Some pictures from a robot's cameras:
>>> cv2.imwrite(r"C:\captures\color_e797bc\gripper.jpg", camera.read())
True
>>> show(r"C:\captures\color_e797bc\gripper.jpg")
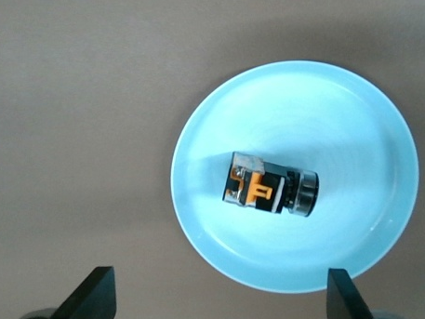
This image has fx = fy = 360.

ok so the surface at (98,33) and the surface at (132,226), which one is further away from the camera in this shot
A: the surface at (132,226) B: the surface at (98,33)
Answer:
A
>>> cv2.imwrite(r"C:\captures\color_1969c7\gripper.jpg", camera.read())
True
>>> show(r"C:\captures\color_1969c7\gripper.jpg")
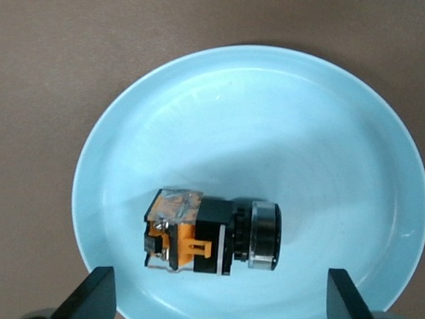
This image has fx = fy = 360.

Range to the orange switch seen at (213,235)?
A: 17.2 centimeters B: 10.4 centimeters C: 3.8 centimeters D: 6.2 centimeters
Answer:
A
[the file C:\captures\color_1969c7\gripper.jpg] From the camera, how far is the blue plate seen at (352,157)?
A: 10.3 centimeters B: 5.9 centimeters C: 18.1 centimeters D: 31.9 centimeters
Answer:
C
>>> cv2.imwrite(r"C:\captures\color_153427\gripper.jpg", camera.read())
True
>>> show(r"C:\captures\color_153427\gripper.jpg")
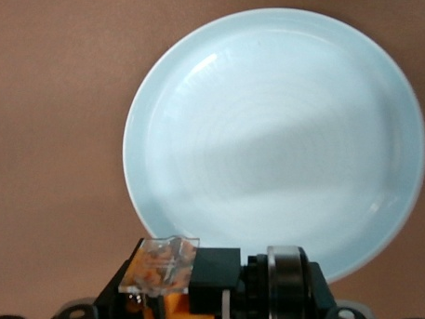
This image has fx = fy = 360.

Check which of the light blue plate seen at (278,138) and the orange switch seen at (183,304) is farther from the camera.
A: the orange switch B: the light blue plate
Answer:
B
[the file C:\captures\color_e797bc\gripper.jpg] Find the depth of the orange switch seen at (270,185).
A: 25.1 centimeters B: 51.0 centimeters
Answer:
A
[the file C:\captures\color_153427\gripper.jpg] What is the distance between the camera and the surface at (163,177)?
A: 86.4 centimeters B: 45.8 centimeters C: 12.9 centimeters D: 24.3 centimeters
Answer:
D
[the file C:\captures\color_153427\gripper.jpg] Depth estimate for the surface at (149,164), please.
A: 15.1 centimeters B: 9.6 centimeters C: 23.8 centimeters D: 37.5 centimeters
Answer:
C
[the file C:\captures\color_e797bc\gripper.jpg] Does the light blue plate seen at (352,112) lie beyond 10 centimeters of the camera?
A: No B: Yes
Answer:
B
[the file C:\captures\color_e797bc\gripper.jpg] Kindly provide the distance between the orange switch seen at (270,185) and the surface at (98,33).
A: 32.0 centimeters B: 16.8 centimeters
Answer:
B
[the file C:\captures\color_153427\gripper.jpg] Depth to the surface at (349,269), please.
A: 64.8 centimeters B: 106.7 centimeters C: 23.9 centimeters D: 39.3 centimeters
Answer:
C
